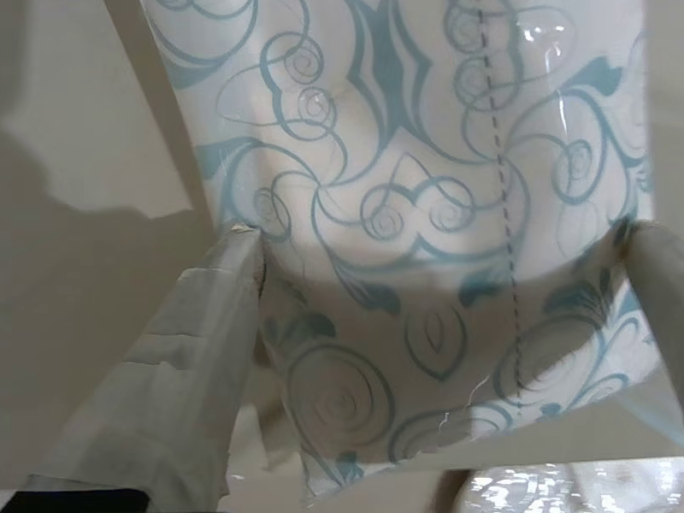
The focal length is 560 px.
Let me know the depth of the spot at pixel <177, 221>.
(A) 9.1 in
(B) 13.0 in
(B)
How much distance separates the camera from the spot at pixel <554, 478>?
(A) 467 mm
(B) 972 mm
(A)
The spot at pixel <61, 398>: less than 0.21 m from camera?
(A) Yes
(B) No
(B)
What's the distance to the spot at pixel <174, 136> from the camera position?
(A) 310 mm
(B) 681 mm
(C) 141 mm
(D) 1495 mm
(A)
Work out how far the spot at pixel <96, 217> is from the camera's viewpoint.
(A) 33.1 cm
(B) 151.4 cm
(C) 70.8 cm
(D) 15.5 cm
(A)
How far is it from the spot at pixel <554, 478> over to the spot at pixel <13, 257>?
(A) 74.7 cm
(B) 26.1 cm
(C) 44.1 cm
(C)
